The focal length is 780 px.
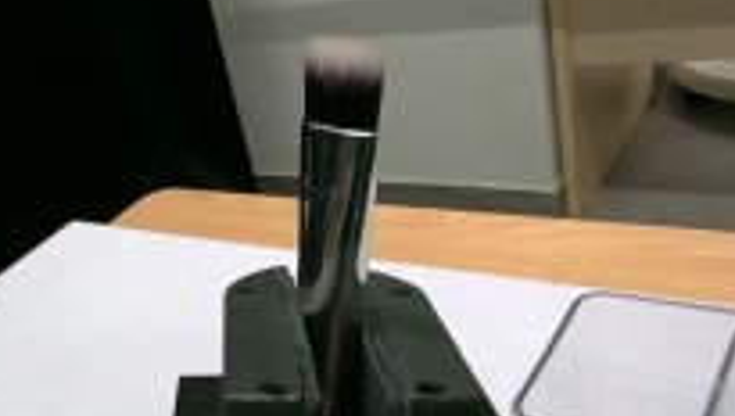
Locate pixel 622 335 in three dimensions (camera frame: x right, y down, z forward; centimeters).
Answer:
(7.6, 3.9, 24.7)

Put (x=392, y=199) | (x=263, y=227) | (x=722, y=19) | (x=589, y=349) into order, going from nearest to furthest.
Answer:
(x=589, y=349) → (x=263, y=227) → (x=722, y=19) → (x=392, y=199)

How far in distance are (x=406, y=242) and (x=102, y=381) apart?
22.2cm

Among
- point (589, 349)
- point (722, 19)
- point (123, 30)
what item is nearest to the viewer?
point (589, 349)

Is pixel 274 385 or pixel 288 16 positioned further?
pixel 288 16

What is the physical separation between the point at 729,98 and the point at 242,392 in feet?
6.347

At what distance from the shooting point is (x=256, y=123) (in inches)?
73.75

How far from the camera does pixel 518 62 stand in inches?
60.19

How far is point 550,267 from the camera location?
1.571ft

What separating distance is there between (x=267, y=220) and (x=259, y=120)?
1283mm

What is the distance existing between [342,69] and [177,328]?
1.322ft

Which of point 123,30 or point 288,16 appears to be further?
point 288,16

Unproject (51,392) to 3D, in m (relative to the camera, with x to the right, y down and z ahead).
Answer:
(-0.184, 0.108, 0.429)

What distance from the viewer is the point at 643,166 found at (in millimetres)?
1779

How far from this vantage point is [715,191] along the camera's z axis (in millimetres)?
1632

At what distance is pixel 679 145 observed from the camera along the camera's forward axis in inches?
72.11

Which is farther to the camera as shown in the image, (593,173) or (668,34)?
(593,173)

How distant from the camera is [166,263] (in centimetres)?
53.9

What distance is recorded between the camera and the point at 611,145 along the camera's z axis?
5.861ft

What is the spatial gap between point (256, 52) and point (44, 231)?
0.619 meters

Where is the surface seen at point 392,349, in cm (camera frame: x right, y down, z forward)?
(0.3, 1.6, 8.6)

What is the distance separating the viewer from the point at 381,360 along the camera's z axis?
0.282 feet

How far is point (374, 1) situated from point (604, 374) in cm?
141.3
